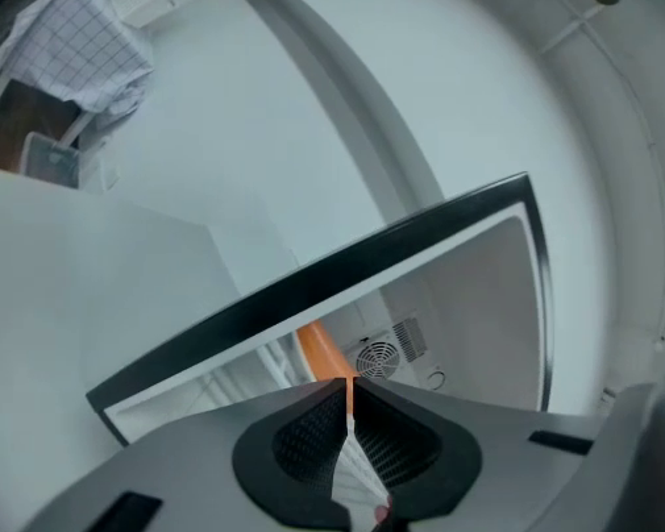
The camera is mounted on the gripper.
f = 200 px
**What depth would a depth sensor at the camera report for the point at 448,206?**
about 112 mm

**Give an estimate of the distance between the point at 241,206 and the point at 373,279.**
about 675 mm

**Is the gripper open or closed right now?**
The gripper looks closed or almost closed, with its tips close together.

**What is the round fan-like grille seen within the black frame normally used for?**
A fan grille like that normally lets air flow through while covering the fan.

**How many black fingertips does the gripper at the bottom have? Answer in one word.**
Two

